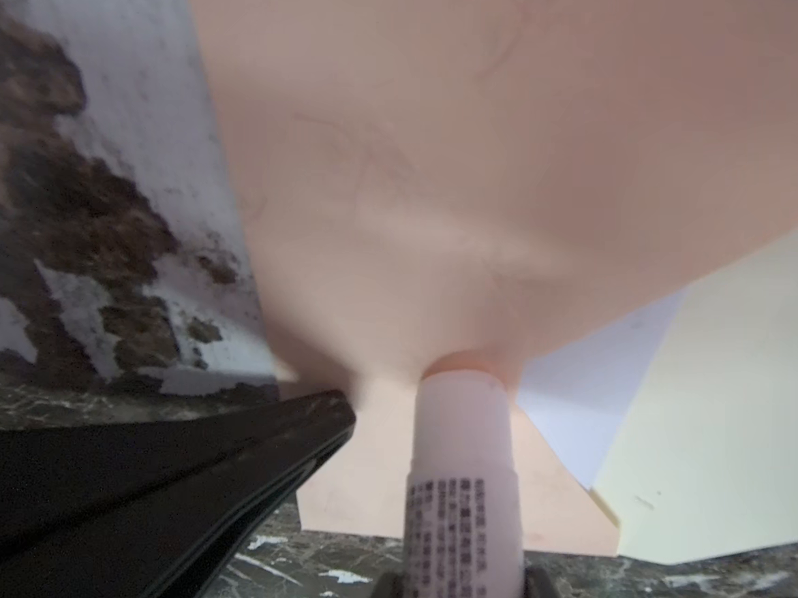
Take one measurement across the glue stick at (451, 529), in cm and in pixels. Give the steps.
True size ≈ 2.3 cm
Edges: (404, 529), (521, 529)
Size in pixels = 521 − 404 = 117 px
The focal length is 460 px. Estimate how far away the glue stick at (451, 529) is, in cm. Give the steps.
Distance = focal length × true size / size in pixels = 460 × 2.3 / 117 = 9.0 cm
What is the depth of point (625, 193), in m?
0.081
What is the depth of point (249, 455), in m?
0.093
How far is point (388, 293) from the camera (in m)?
0.098
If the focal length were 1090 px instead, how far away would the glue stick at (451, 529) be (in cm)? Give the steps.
Distance = focal length × true size / size in pixels = 1090 × 2.3 / 117 = 21.4 cm
